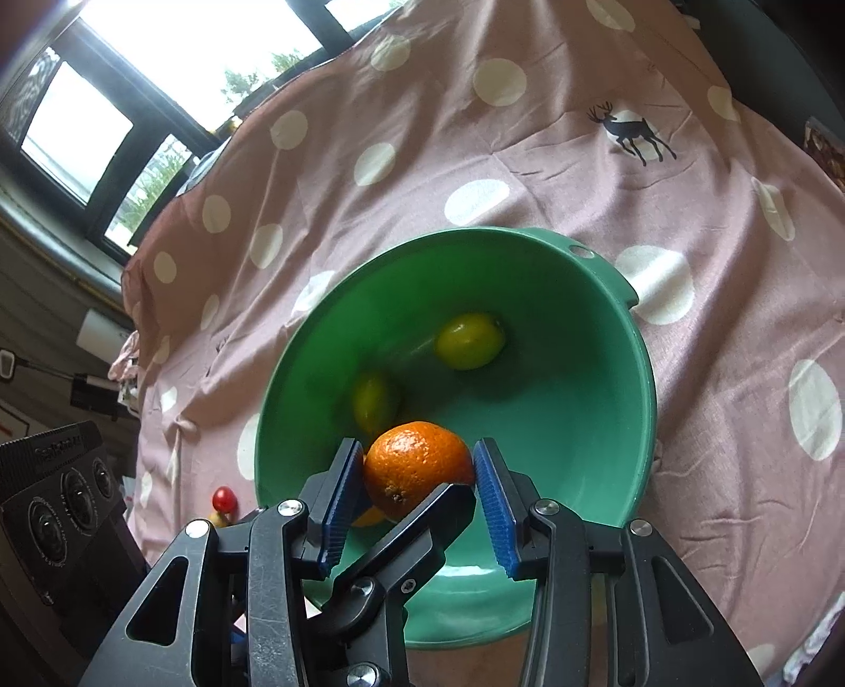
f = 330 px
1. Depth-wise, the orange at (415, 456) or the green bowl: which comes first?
The orange is the nearer one.
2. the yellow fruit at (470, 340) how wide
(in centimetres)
My estimate is 4.2 centimeters.
